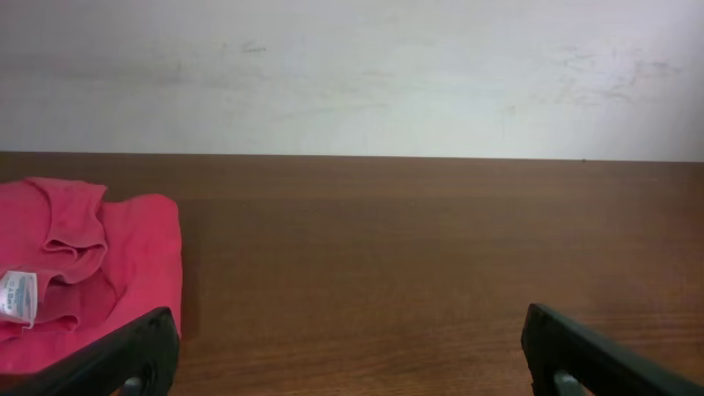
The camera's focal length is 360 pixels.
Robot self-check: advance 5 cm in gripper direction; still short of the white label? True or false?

True

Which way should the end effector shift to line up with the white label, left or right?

Left

